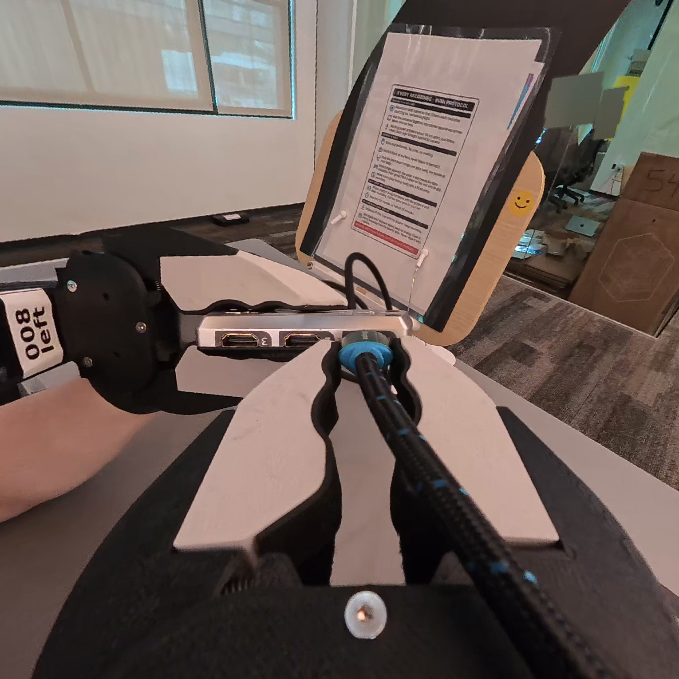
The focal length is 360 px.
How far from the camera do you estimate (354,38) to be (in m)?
3.13

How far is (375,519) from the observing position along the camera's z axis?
1.238 ft

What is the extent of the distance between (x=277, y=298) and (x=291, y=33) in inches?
148.06

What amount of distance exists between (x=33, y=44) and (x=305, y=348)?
10.157ft

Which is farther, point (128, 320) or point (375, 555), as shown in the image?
point (375, 555)

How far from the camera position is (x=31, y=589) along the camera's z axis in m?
0.32

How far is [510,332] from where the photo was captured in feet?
6.85

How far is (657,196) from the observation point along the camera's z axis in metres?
1.95

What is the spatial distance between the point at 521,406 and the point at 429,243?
300 mm

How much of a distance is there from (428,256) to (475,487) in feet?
1.34

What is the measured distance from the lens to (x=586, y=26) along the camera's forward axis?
1.182ft

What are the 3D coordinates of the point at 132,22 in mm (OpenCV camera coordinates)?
(-1233, -1908, 2476)

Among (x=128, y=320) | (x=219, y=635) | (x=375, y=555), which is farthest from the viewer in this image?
(x=375, y=555)

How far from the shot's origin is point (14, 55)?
222.8cm

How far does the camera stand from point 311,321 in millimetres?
153

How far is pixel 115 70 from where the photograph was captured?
8.257ft

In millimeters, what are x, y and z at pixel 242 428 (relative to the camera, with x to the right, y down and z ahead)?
(-23, 23, 89)

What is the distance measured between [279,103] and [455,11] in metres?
3.29

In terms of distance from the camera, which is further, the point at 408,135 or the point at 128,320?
the point at 408,135

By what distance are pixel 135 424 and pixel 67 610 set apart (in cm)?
32.5

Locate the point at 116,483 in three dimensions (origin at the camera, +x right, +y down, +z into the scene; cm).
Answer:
(-24.0, 16.0, 40.4)

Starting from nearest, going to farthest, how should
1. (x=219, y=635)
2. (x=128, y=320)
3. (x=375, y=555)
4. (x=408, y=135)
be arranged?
(x=219, y=635) < (x=128, y=320) < (x=375, y=555) < (x=408, y=135)

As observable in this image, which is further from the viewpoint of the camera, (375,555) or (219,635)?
(375,555)
